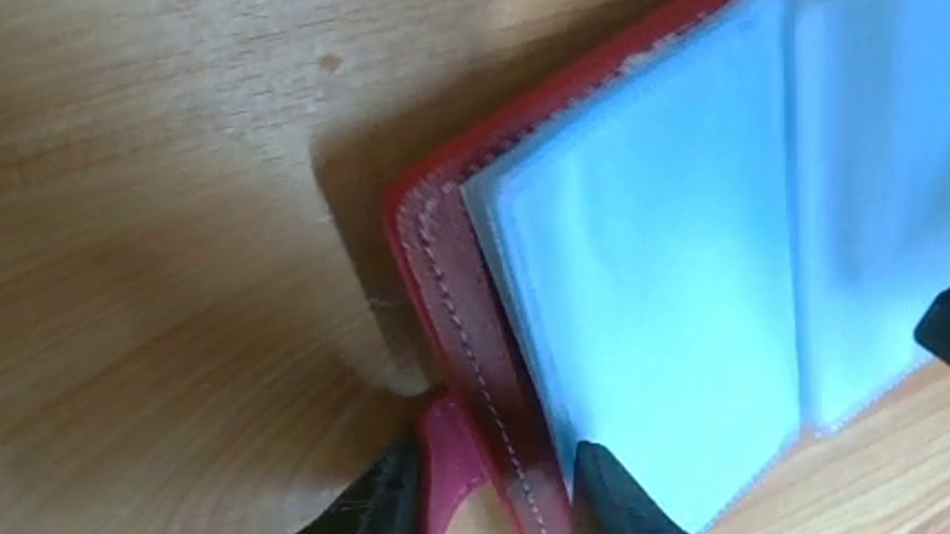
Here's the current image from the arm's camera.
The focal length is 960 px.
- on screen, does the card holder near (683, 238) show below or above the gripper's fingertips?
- above
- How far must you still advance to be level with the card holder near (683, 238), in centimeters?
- 2.5cm
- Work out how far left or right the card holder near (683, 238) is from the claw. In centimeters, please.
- right by 2.9cm
